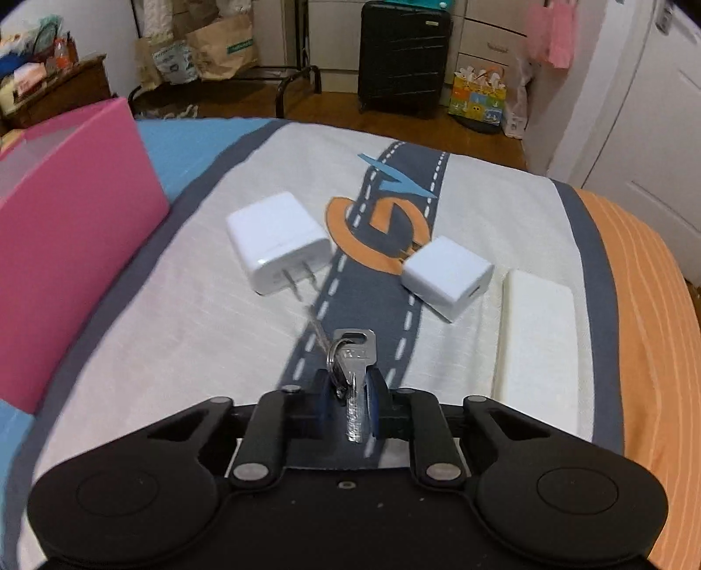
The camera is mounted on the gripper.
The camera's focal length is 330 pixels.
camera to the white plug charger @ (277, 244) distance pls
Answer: About 178 mm.
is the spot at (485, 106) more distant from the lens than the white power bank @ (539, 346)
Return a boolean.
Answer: True
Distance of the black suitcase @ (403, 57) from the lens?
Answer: About 1028 mm.
